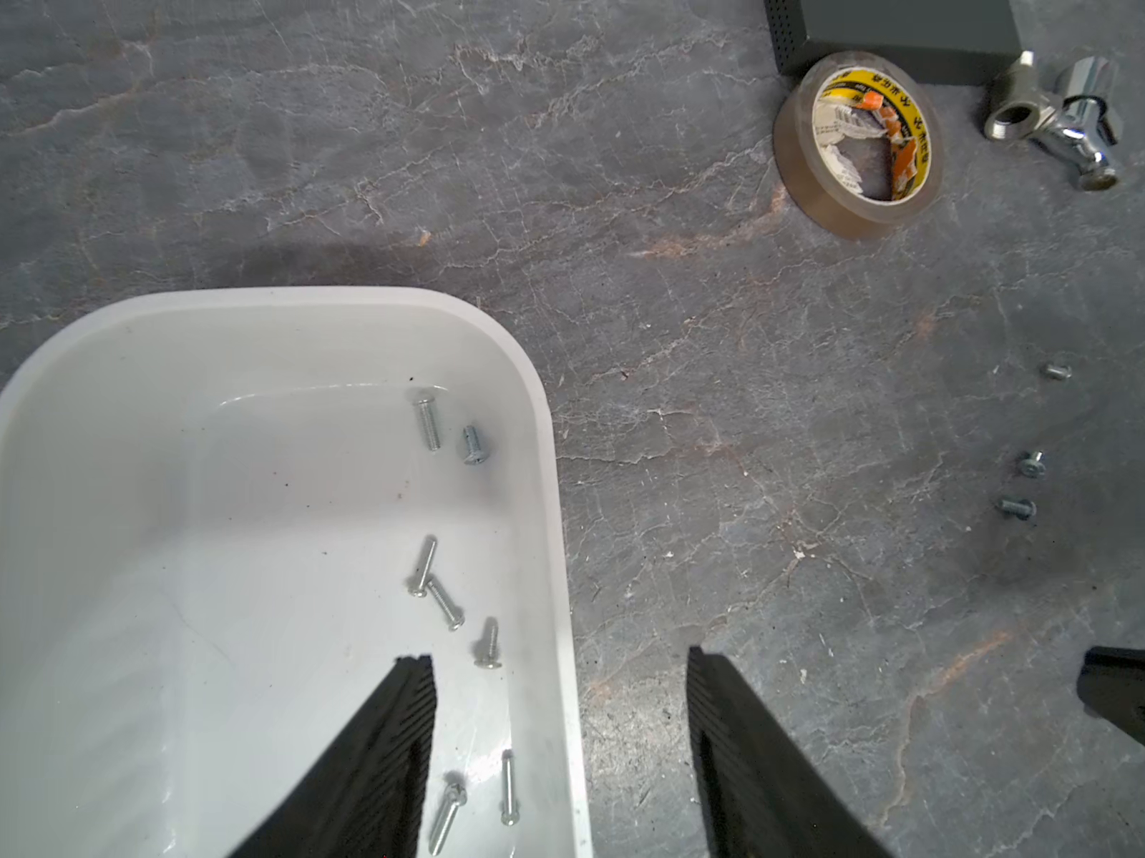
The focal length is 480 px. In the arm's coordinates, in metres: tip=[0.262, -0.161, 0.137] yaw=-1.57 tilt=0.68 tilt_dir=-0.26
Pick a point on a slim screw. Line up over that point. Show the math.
Slim screw: at (425, 400)
Where the gripper would land: (496, 594)
Offset right in the image ≈ -0.033 m
Offset up in the image ≈ 0.080 m
Image right, in the arm's axes = (cos(yaw), sin(yaw)) = (cos(-1.57), sin(-1.57)) = (0.001, -1.000)
Image up, in the arm's axes = (-sin(yaw), cos(yaw)) = (1.000, 0.001)
Move = offset right × image right + offset up × image up = -0.033 × (0.001, -1.000) + 0.080 × (1.000, 0.001) = (0.080, 0.033) m
Target = tip + move = (0.262, -0.161) + (0.080, 0.033) = (0.342, -0.128) m
Distance to move = √(0.080² + 0.033²) = 0.087 m
Lined up before the move (within 0.02 m)? 0.087 ≥ 0.02, so no
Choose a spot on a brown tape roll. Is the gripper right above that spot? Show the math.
Brown tape roll: at (854, 79)
Where the gripper would land: (496, 594)
Offset right in the image ≈ 0.201 m
Offset up in the image ≈ 0.267 m
Image right, in the arm's axes = (cos(yaw), sin(yaw)) = (cos(-1.57), sin(-1.57)) = (0.001, -1.000)
Image up, in the arm's axes = (-sin(yaw), cos(yaw)) = (1.000, 0.001)
Move = offset right × image right + offset up × image up = 0.201 × (0.001, -1.000) + 0.267 × (1.000, 0.001) = (0.267, -0.201) m
Target = tip + move = (0.262, -0.161) + (0.267, -0.201) = (0.529, -0.362) m
Distance to move = √(0.267² + (-0.201)²) = 0.334 m
Lined up (within 0.02 m)? 0.334 ≥ 0.02, so no
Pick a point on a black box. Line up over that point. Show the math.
Black box: at (949, 40)
Where the gripper would land: (496, 594)
Offset right in the image ≈ 0.262 m
Offset up in the image ≈ 0.295 m
Image right, in the arm's axes = (cos(yaw), sin(yaw)) = (cos(-1.57), sin(-1.57)) = (0.001, -1.000)
Image up, in the arm's axes = (-sin(yaw), cos(yaw)) = (1.000, 0.001)
Move = offset right × image right + offset up × image up = 0.262 × (0.001, -1.000) + 0.295 × (1.000, 0.001) = (0.295, -0.262) m
Target = tip + move = (0.262, -0.161) + (0.295, -0.262) = (0.557, -0.423) m
Distance to move = √(0.295² + (-0.262)²) = 0.395 m
Lined up before the move (within 0.02 m)? 0.395 ≥ 0.02, so no
